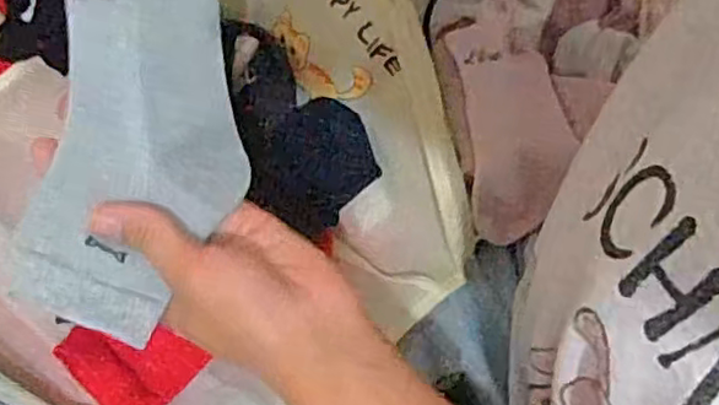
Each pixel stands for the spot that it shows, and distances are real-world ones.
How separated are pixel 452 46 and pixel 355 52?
0.219ft

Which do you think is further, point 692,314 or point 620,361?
point 620,361

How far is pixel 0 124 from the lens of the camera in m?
0.544

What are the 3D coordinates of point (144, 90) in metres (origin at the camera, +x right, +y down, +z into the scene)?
(-0.107, -0.055, 0.378)

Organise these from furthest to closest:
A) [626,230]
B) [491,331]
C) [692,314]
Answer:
1. [491,331]
2. [626,230]
3. [692,314]

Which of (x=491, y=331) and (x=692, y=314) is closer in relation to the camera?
(x=692, y=314)

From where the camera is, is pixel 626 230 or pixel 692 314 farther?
pixel 626 230

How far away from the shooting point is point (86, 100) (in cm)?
36.8

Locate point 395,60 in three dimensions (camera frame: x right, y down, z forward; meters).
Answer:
(0.022, -0.092, 0.517)

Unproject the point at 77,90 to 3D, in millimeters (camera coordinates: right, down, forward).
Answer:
(-137, -54, 368)

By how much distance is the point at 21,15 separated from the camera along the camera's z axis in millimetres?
536

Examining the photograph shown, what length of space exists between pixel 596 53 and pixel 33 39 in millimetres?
401

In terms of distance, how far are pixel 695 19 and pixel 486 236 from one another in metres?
0.250

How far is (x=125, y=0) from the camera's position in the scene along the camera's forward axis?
38.2 centimetres

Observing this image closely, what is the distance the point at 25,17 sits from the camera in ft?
1.757

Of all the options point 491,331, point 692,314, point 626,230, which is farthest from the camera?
point 491,331

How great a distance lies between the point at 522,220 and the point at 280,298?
0.759 feet

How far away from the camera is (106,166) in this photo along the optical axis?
1.225 ft

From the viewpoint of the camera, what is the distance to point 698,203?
0.230 meters

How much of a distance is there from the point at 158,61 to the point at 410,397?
0.203 meters

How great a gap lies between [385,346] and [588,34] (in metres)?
0.328

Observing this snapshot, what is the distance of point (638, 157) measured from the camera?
0.888 feet

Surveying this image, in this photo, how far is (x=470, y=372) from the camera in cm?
50.2
